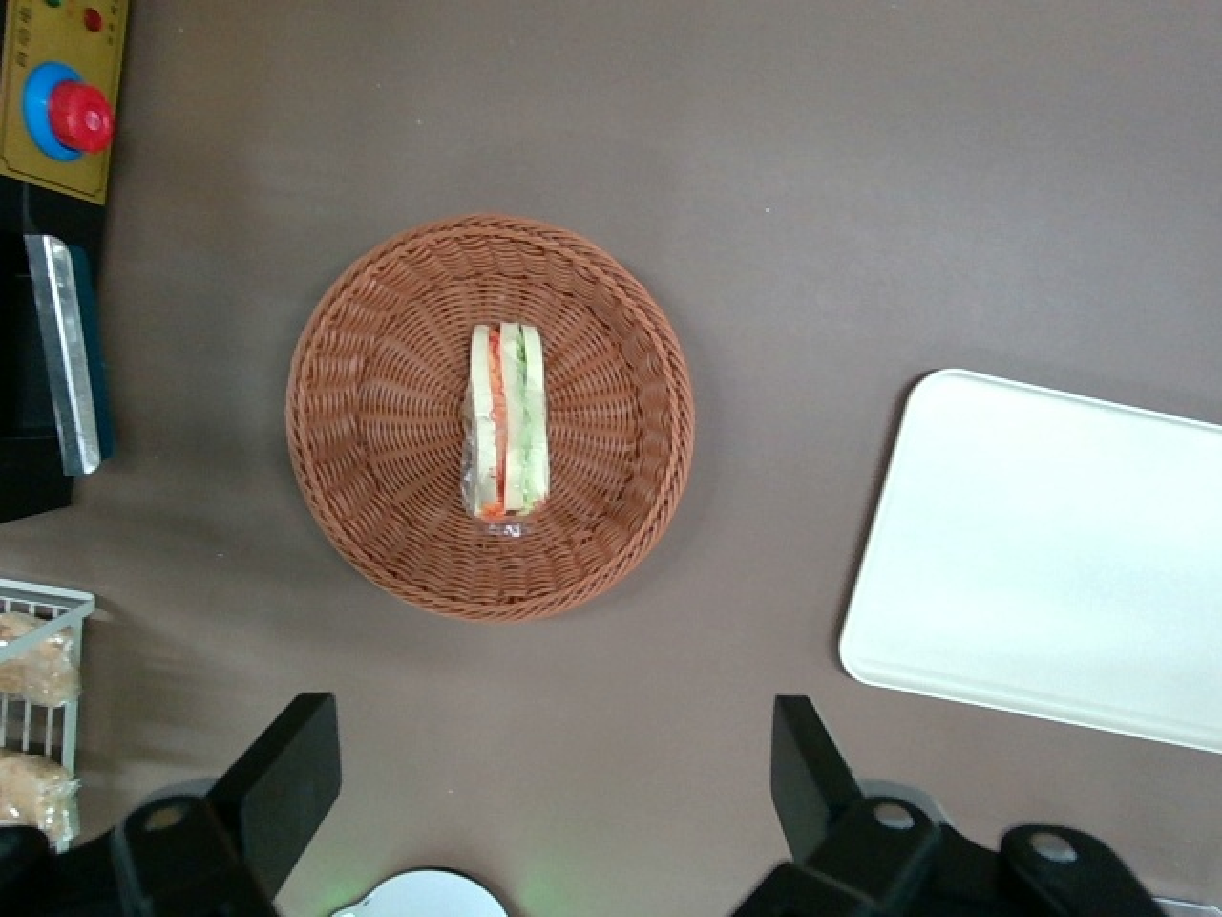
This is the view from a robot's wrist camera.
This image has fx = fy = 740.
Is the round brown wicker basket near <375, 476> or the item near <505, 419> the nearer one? item near <505, 419>
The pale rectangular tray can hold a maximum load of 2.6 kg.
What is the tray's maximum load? 2.6 kg
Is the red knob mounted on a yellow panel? Yes, it is.
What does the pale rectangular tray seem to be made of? It seems to be made of smooth plastic.
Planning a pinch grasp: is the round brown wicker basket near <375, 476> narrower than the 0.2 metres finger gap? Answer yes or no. no
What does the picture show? A wrapped sandwich sits in a round brown wicker basket on a grey-brown surface, with a pale tray to the right, and a yellow control panel and a rack of wrapped bread to the left.
